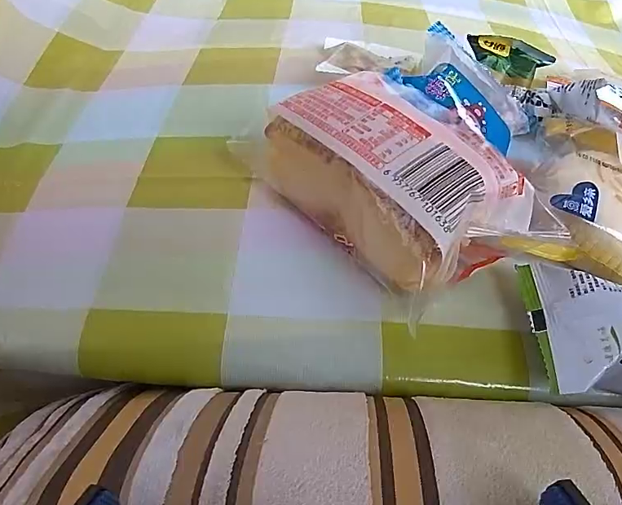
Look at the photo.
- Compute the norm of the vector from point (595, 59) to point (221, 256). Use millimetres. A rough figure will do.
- In the real scene, point (595, 59) and point (221, 256) are separated by 389 mm, point to point.
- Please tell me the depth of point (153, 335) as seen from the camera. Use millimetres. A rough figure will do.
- The distance between the camera and point (153, 335) comes out to 177 mm.
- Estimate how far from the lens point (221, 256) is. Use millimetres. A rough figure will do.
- Point (221, 256) lies at roughly 202 mm from the camera.
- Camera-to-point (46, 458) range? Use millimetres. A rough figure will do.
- The depth of point (46, 458) is 126 mm.
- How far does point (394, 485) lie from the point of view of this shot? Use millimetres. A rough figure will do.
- Judging by eye, point (394, 485) is 107 mm from the camera.
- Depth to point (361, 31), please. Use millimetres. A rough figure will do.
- Measured from the camera, point (361, 31) is 358 mm away.
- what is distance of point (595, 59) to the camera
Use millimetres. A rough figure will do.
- The distance from the camera to point (595, 59) is 382 mm.
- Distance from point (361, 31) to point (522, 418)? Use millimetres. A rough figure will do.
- Point (522, 418) and point (361, 31) are 313 mm apart.
